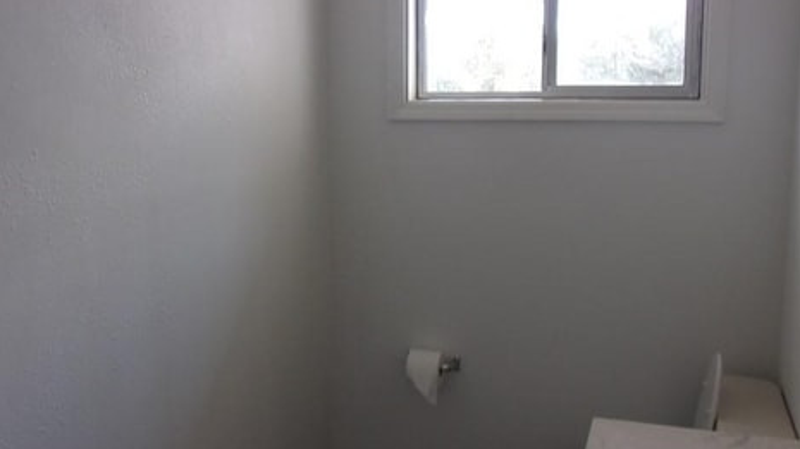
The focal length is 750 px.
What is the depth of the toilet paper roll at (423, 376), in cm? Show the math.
Edge pixels: (434, 350), (429, 403)
True span ≈ 18.5 cm
Span in pixels = √((434 - 429)² + (403 - 350)²) = 53 px
Depth = focal length · true span / span in pixels = 750 · 18.5 / 53 = 261.8 cm
